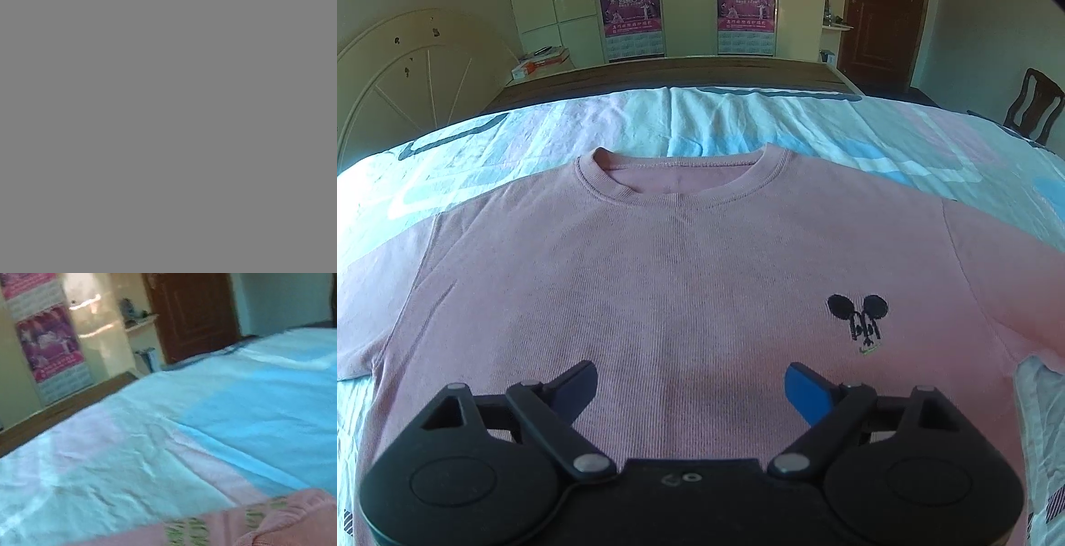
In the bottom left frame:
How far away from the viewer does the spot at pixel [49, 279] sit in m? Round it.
~2.2 metres

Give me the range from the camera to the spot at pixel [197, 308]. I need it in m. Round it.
~3.2 metres

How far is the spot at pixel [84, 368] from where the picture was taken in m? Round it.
~2.5 metres

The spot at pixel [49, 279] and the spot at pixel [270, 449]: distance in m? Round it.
~2.3 metres

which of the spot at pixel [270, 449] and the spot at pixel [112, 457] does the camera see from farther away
the spot at pixel [112, 457]

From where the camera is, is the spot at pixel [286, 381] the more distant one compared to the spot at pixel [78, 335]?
no

